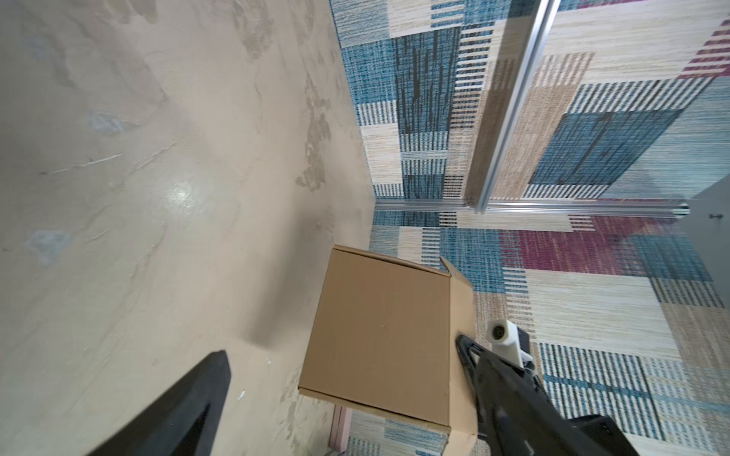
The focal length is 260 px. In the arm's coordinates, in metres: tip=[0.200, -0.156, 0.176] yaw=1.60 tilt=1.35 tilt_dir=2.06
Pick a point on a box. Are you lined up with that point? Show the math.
Box: at (396, 307)
Where the gripper would land if lowered vertically: (56, 321)
Gap right in the picture ≈ 0.197 m
Gap up in the picture ≈ -0.046 m (as if seen from straight overhead; perspective puts the point's pixel above the landing spot)
Picture right, in the arm's axes = (cos(yaw), sin(yaw)) = (cos(1.60), sin(1.60)) = (-0.029, 1.000)
Picture up, in the arm's axes = (-sin(yaw), cos(yaw)) = (-1.000, -0.029)
Move = gap right × picture right + gap up × picture up = 0.197 × (-0.029, 1.000) + (-0.046) × (-1.000, -0.029) = (0.040, 0.198) m
Target = tip + move = (0.200, -0.156) + (0.040, 0.198) = (0.240, 0.042) m
Length of the move = √(0.040² + 0.198²) = 0.202 m
Lined up (within 0.02 m)? 0.202 ≥ 0.02, so no
